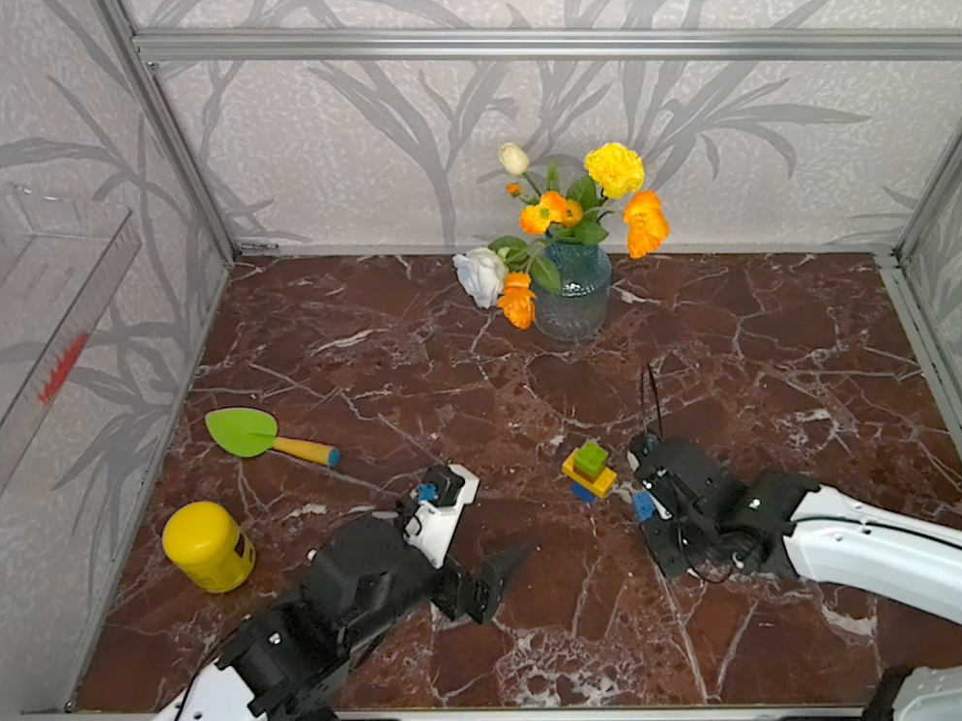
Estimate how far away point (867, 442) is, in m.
1.00
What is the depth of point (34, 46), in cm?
80.8
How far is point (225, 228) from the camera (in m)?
1.22
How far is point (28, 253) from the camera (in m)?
0.80
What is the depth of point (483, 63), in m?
1.01
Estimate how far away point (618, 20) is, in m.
0.96
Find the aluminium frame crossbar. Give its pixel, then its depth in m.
(143, 48), 0.950 m
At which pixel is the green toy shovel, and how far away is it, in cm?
(242, 432), 100.4 cm
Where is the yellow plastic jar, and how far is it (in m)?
(203, 539), 0.799 m
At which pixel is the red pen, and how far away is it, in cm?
(60, 371), 68.2 cm
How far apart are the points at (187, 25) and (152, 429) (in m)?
0.57
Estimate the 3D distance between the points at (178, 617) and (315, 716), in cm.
29.2
